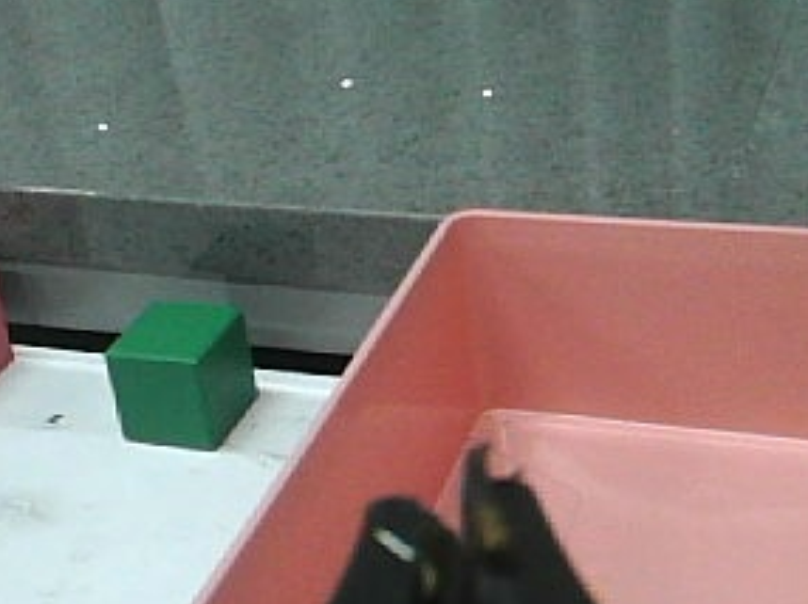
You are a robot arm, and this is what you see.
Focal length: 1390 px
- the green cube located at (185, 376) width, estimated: 2.6 in
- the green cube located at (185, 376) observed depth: 24.6 in
